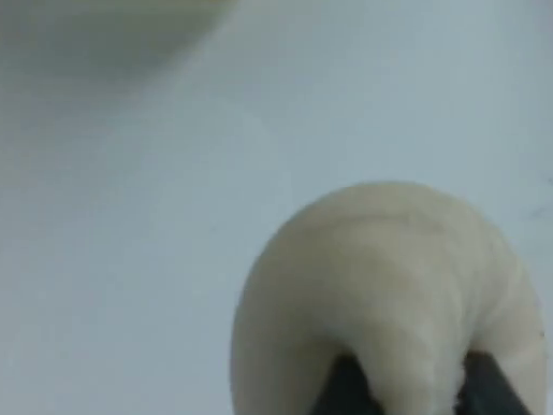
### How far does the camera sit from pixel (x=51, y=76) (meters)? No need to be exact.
0.20 m

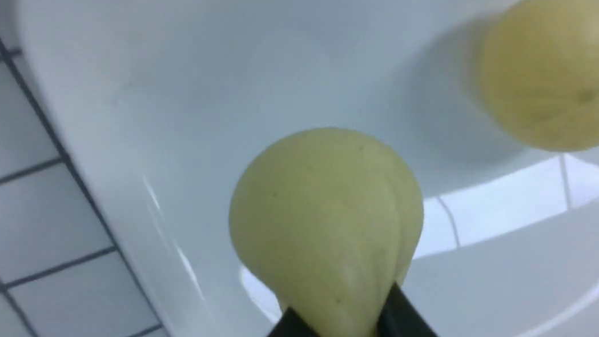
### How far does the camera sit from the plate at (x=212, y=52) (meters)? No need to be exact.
0.19 m

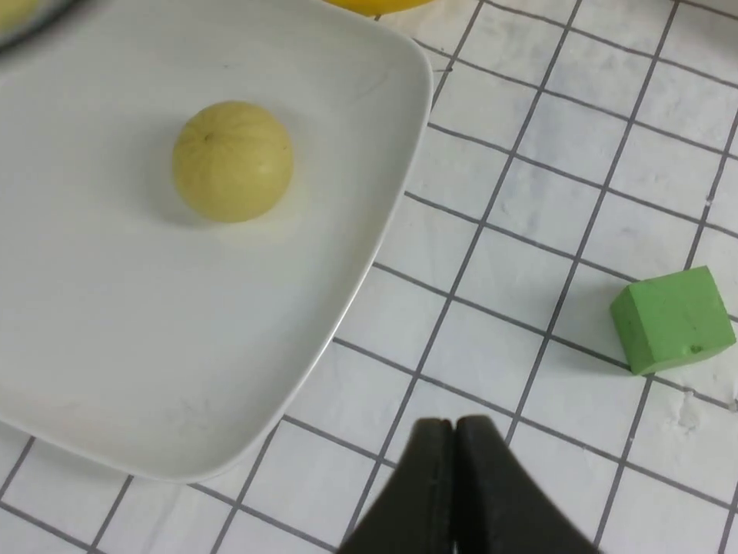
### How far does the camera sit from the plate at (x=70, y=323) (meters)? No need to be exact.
0.33 m

